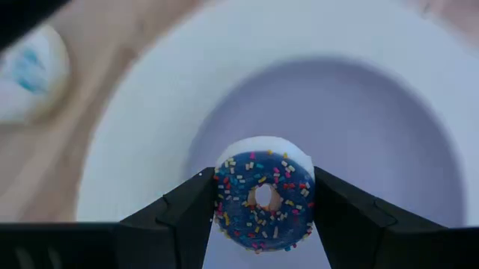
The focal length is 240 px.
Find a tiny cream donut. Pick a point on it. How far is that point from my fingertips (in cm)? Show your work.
Where the fingertips would meet: at (263, 179), depth ≈ 11.0 cm
Tiny cream donut: at (34, 60), depth ≈ 16.7 cm
Forward = object depth − fingertip depth = 16.7 − 11.0 = 5.7 cm
Right of the fingertips ≈ -15.4 cm
Down from the fingertips ≈ -7.2 cm
Total distance = √(forward² + right² + down²) = √(5.7² + (-15.4)² + (-7.2)²) = 17.9 cm
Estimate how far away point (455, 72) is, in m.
0.200
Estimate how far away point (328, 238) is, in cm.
8.5
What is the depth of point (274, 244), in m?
0.092
